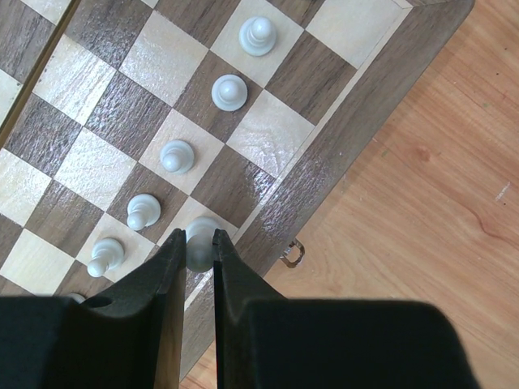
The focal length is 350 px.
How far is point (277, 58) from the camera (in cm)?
15.4
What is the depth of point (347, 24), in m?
0.15
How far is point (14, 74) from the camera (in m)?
0.16
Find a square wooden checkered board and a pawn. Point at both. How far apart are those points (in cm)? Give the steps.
Square wooden checkered board: at (118, 96), depth ~ 16.0 cm
Pawn: at (229, 91), depth ~ 15.0 cm
Offset in the image plane ~ 5.0 cm
Depth offset = 16.0 - 15.0 = 1.0 cm
Distance = sqrt(offset in the image plane**2 + depth offset**2) = sqrt(5.0**2 + 1.0**2) = 5.1 cm
